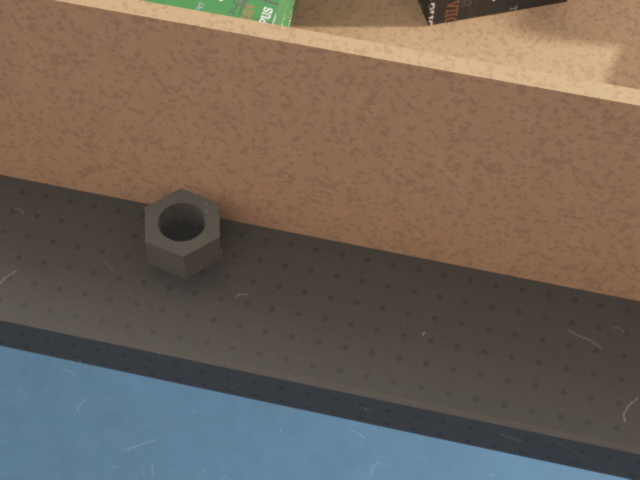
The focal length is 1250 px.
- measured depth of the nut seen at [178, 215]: 21.9 in
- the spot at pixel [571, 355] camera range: 20.8 in
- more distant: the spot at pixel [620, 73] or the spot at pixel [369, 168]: the spot at pixel [620, 73]
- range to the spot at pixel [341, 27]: 24.9 in
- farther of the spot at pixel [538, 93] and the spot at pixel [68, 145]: the spot at pixel [68, 145]
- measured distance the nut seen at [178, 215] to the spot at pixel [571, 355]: 7.1 in
